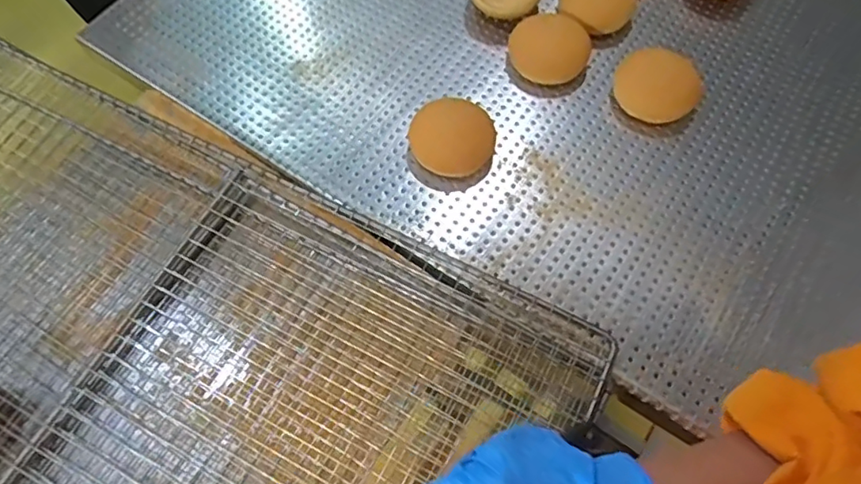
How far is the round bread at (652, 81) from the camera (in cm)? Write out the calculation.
Opposite edges: (612, 87), (703, 86)
Physical size ≈ 11.2 cm
Size in pixels = √((703 - 612)² + (87 - 86)²) = 91 px
Focal length ≈ 560 px
Depth = focal length × physical size / size in pixels = 560 × 11.2 / 91 = 68.9 cm
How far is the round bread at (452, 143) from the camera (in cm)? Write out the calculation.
Opposite edges: (406, 137), (496, 137)
Physical size ≈ 10.6 cm
Size in pixels = 496 - 406 = 90 px
Depth = focal length × physical size / size in pixels = 560 × 10.6 / 90 = 66.0 cm
